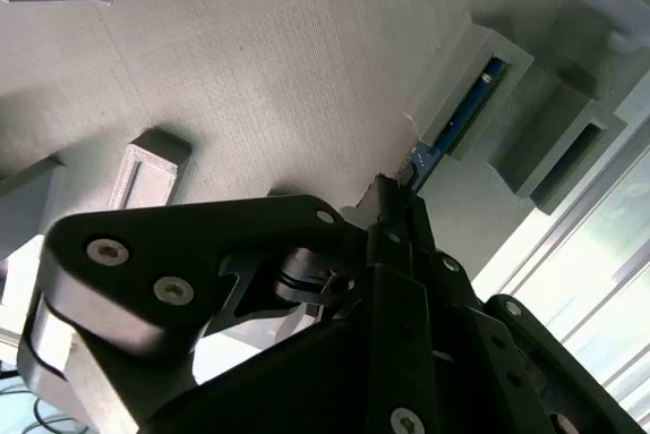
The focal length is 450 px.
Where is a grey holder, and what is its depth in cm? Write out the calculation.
Location: (459, 62)
Edges: (425, 143), (499, 34)
Size in the image = √((499 - 425)² + (143 - 34)²) = 132 px
Real size ≈ 3.4 cm
Distance = focal length · real size / size in the image = 450 · 3.4 / 132 = 11.6 cm
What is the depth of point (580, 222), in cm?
17.9
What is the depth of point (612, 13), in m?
0.122
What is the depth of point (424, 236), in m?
0.137
